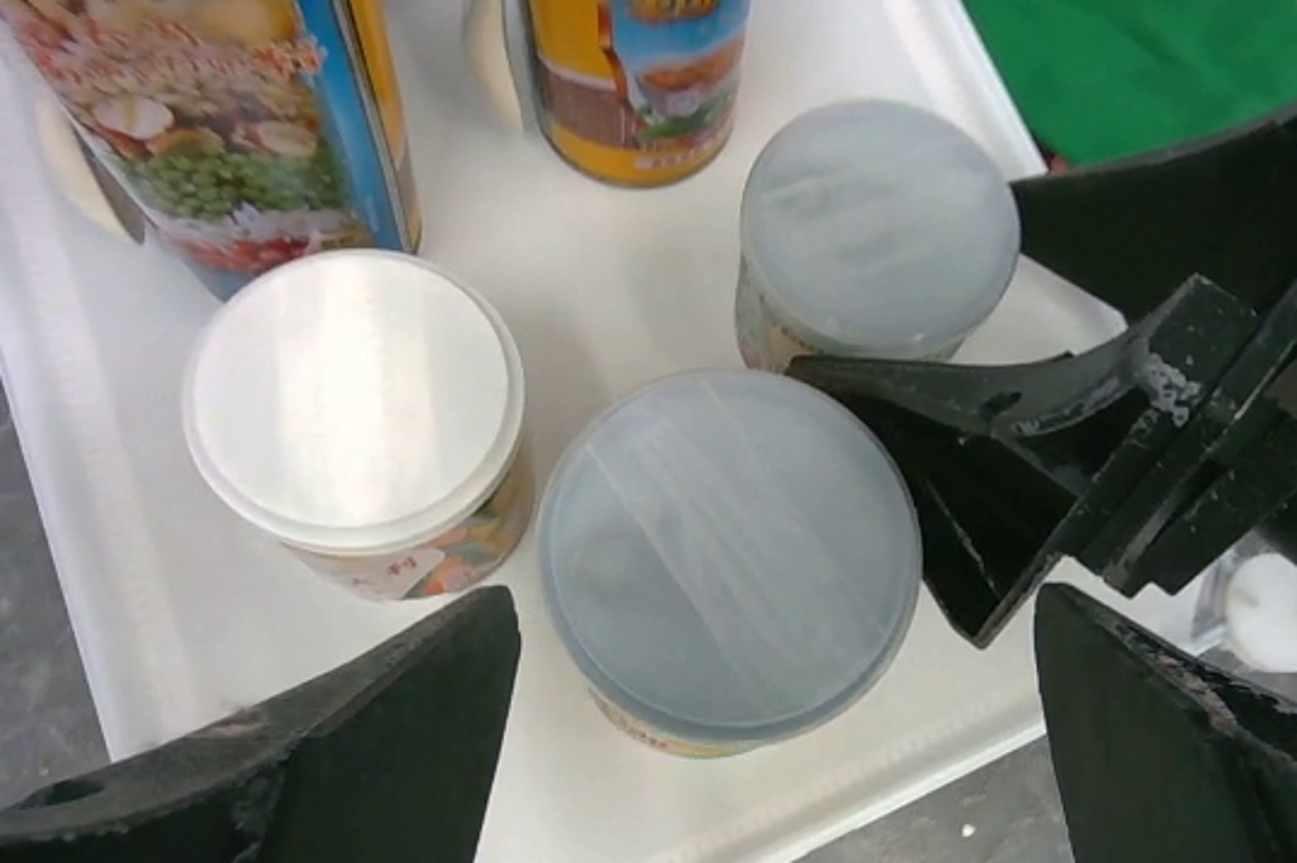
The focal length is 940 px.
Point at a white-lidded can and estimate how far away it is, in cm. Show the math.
Pixel: (355, 384)
Edge pixels: (283, 543), (467, 290)
Span in the image = sqrt((467 - 283)**2 + (543 - 290)**2) = 313 px
True span ~ 6.1 cm
Depth = focal length * true span / span in the image = 940 * 6.1 / 313 = 18.3 cm
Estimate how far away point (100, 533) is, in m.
0.229
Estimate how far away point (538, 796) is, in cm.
23.5
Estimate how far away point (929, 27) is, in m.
0.311
